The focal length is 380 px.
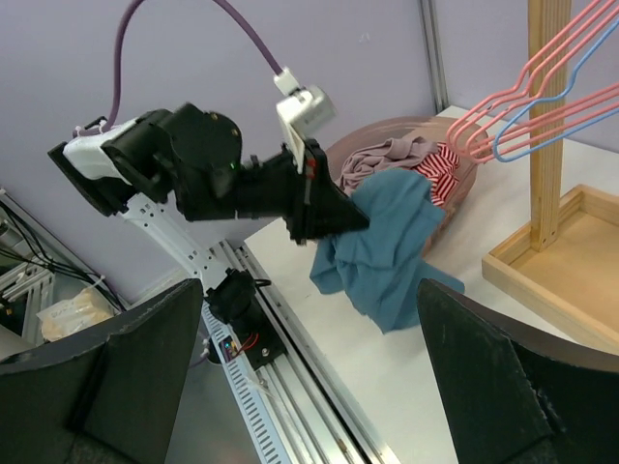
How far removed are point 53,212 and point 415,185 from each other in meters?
0.722

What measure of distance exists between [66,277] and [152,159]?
0.742m

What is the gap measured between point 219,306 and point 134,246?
0.358 m

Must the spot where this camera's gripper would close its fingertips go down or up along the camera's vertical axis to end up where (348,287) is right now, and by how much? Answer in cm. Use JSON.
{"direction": "down", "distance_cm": 4.3}

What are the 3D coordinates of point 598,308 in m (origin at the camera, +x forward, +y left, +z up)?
(0.546, -0.415, -0.106)

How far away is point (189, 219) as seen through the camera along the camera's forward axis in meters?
0.373

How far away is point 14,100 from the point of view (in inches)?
25.43

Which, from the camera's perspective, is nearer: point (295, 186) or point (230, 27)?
point (295, 186)

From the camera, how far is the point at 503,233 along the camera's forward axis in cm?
70.5

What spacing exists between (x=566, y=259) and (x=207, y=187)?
0.591 meters

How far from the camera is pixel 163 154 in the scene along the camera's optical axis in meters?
0.340

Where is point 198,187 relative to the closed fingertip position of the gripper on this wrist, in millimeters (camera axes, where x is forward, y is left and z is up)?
(181, 98, 62)

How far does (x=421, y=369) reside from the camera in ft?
1.897

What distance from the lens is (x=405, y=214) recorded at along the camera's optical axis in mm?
431

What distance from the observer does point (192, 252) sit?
0.619m

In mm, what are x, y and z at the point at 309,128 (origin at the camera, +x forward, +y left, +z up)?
(353, 3, 101)

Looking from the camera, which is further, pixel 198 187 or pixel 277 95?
pixel 277 95

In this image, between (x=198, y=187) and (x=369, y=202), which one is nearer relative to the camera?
(x=198, y=187)

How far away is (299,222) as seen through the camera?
1.297ft

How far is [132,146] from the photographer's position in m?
0.356

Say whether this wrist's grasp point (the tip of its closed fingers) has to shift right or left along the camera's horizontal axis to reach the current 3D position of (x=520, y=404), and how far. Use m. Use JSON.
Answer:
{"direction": "right", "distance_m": 0.044}

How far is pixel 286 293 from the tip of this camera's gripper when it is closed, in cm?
64.6

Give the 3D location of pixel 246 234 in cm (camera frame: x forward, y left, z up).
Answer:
(101.7, 18.0, 0.5)

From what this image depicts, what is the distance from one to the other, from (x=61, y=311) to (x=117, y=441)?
98.4 cm

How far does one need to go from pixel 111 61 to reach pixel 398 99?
27.64 inches

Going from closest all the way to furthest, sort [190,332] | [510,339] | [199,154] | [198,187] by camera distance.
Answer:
[510,339]
[190,332]
[199,154]
[198,187]

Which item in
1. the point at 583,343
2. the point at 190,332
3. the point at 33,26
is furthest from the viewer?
the point at 33,26
